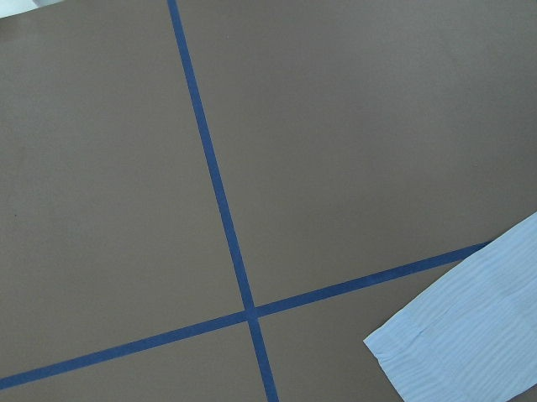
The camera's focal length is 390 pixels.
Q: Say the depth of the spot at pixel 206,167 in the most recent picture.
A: 0.403 m
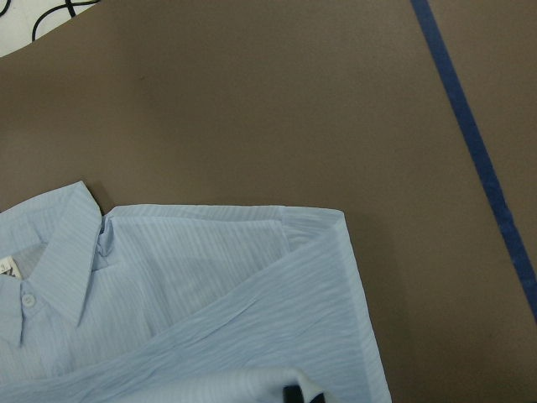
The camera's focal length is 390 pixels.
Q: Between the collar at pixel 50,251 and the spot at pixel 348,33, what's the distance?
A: 0.308 m
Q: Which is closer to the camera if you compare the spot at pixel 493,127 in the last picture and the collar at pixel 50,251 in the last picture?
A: the spot at pixel 493,127 in the last picture
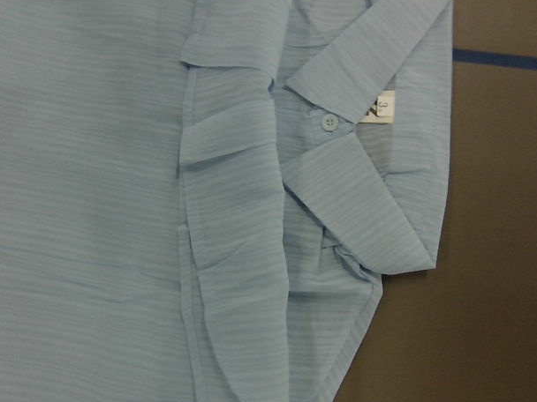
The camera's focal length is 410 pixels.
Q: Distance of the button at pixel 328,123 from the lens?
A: 0.294 m
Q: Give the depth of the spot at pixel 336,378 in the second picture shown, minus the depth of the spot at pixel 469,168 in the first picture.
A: -0.118 m
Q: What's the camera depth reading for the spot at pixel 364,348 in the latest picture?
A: 0.270 m
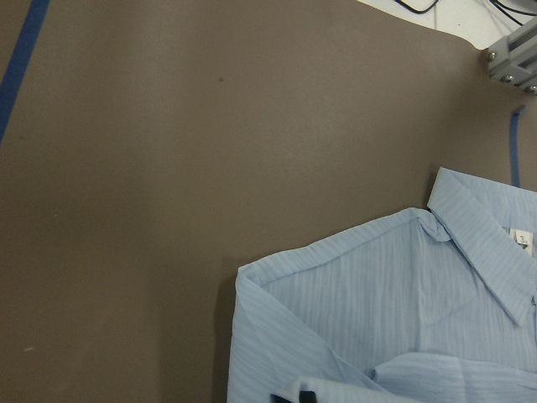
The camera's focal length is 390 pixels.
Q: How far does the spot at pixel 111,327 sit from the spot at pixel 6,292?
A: 0.056 m
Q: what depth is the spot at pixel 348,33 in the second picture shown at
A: 0.281 m
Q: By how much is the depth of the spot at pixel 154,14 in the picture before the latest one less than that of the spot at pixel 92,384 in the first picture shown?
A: 0.049 m
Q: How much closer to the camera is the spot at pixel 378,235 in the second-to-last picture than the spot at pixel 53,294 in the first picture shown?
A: 0.103 m
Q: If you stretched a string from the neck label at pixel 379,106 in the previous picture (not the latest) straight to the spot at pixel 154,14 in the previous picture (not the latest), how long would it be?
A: 0.185 m
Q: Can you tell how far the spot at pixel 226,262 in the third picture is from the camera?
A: 0.280 m
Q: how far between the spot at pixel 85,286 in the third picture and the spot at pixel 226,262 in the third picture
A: 0.098 m
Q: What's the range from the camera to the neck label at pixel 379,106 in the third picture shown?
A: 0.295 m
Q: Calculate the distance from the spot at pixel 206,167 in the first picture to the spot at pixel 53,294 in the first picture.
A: 0.194 m
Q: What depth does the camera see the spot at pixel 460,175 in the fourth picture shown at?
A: 0.325 m
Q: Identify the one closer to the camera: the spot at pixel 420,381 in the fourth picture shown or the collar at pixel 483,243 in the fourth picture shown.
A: the spot at pixel 420,381 in the fourth picture shown
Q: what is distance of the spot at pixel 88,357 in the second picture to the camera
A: 0.336 m
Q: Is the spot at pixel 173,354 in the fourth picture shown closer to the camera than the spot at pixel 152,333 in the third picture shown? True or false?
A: true
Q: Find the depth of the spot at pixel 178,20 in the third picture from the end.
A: 0.317 m
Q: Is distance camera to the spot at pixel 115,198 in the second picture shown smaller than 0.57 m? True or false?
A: true
